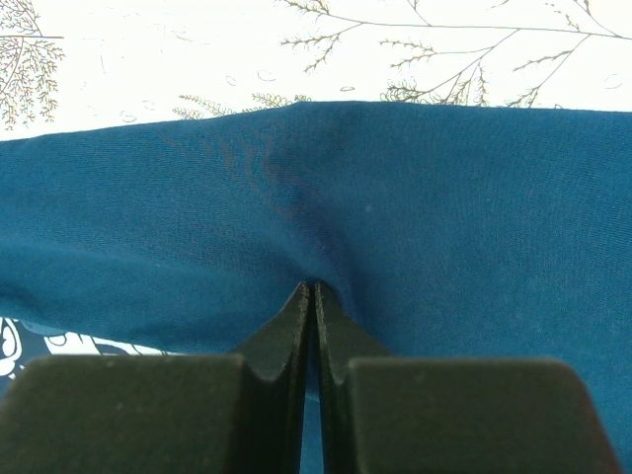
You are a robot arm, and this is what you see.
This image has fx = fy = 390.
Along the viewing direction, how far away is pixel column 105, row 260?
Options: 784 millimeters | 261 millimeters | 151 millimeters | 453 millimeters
151 millimeters
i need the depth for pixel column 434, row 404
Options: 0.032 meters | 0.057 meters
0.032 meters
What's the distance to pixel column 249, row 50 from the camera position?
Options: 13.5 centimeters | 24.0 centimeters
13.5 centimeters
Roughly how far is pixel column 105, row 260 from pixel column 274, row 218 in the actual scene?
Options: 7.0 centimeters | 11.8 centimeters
7.0 centimeters
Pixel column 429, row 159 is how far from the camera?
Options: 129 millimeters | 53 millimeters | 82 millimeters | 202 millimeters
129 millimeters
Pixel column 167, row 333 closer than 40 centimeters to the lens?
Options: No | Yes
Yes
